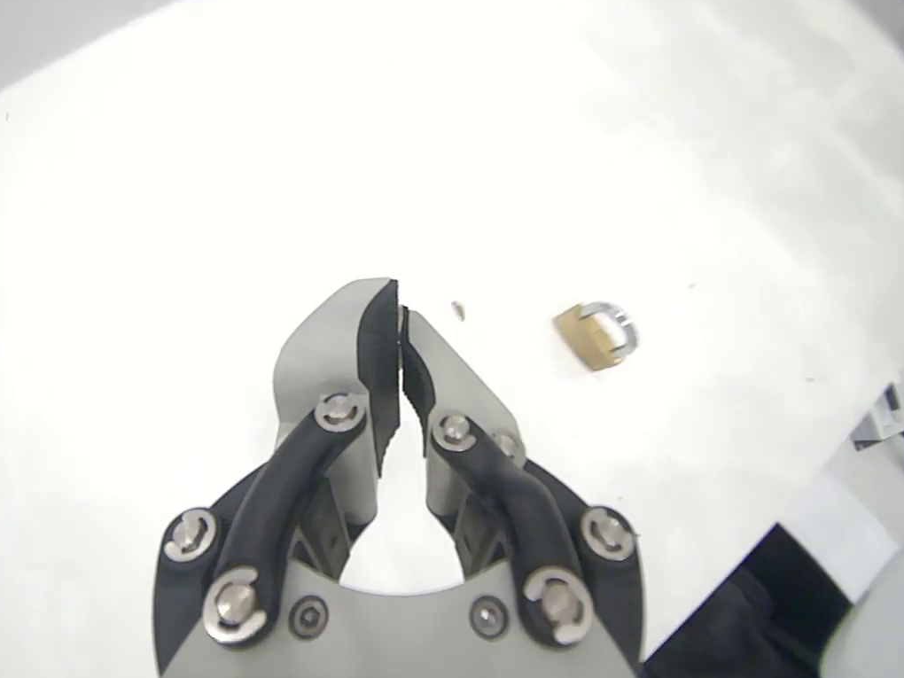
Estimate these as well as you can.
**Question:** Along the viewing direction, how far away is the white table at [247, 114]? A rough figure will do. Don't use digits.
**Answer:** Thirty-one centimetres

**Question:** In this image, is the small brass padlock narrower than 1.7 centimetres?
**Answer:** No

